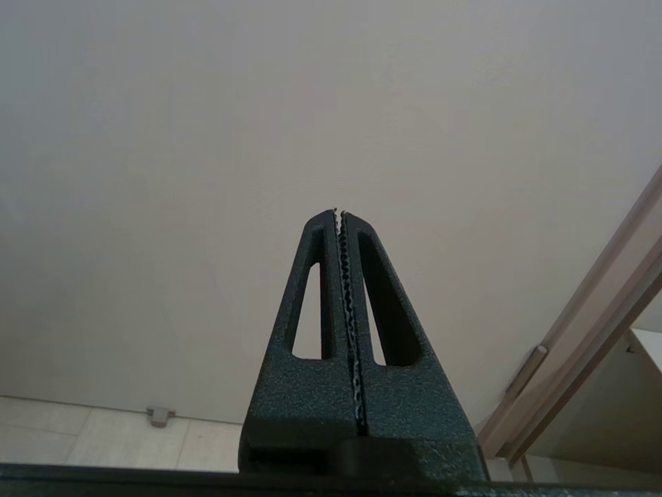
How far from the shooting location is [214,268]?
614 millimetres

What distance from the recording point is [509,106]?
48.1 centimetres

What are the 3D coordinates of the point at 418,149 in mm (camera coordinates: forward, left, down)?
(510, -97, -112)

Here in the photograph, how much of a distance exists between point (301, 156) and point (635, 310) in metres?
0.488

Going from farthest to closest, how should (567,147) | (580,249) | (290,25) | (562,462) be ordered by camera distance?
(562,462) → (580,249) → (567,147) → (290,25)

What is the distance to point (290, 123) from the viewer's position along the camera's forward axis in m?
0.492

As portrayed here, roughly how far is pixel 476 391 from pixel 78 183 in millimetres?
692

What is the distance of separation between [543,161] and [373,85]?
8.41 inches

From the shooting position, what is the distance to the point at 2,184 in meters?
0.535

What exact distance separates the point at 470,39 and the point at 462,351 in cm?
45.8

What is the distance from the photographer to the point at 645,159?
1.691ft

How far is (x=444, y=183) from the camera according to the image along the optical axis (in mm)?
535

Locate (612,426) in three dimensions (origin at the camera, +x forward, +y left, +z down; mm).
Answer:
(770, -464, 295)

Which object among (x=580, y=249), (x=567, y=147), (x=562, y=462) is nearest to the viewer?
(x=567, y=147)

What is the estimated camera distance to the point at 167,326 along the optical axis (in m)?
0.683

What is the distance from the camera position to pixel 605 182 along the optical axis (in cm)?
53.2

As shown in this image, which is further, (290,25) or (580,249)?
(580,249)

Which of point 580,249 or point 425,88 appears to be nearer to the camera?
point 425,88

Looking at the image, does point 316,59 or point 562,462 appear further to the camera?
point 562,462

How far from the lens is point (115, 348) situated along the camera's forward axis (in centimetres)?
71.6

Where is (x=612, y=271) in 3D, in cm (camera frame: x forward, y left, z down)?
(59.1, -35.5, 2.9)

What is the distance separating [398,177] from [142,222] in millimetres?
335

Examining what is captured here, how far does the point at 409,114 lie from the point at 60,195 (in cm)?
44.4
